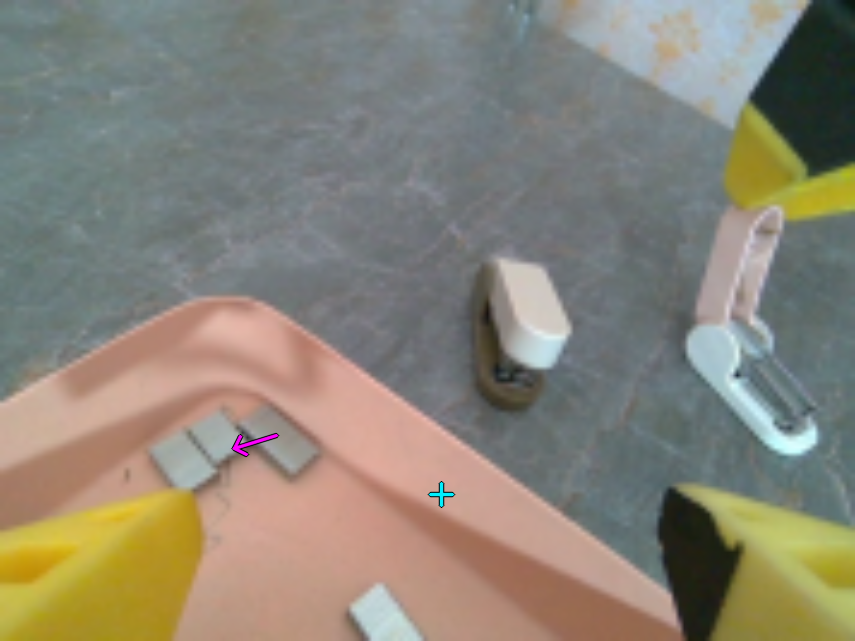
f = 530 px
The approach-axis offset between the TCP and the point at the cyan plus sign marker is 4.8 cm.
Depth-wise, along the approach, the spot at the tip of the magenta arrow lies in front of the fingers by 6.3 cm.
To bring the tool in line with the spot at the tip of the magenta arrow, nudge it left.
